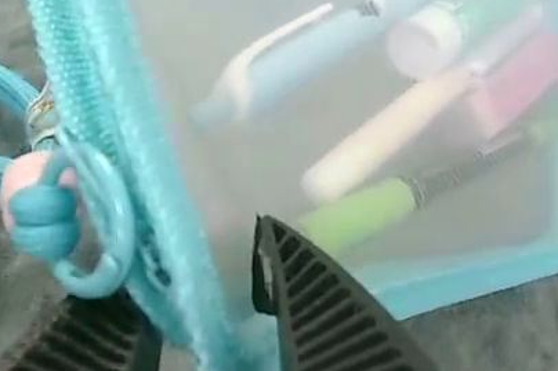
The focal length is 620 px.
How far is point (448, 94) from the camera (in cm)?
23.1
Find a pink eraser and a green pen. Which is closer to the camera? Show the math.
Pink eraser: pixel (499, 99), depth: about 23.8 cm
Green pen: pixel (340, 224), depth: about 20.3 cm
Depths: 20.3 < 23.8
Answer: green pen
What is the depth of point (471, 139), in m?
0.230
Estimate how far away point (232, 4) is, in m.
0.212
